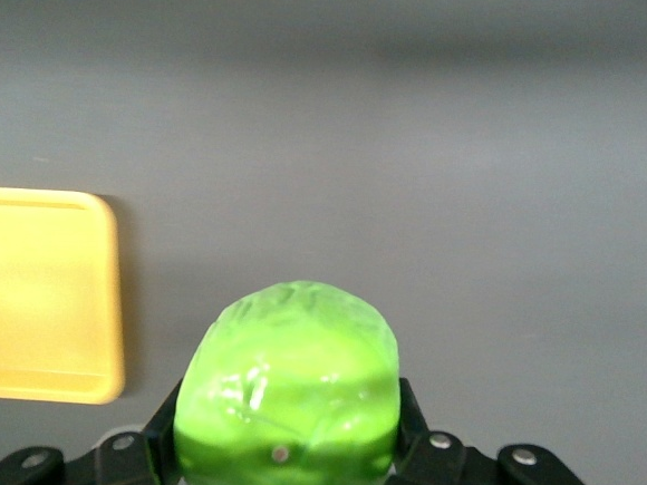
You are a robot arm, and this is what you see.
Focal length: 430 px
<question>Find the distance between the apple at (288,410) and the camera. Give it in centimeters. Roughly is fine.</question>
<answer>11</answer>
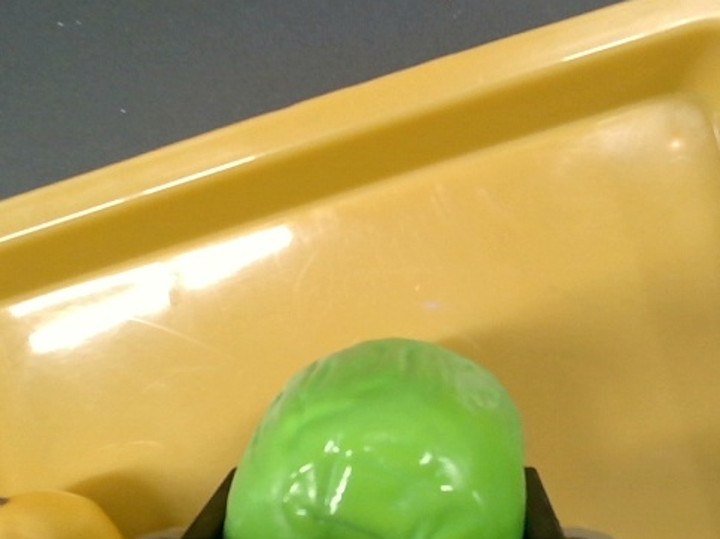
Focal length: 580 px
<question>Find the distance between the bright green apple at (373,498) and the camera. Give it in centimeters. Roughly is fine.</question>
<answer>10</answer>
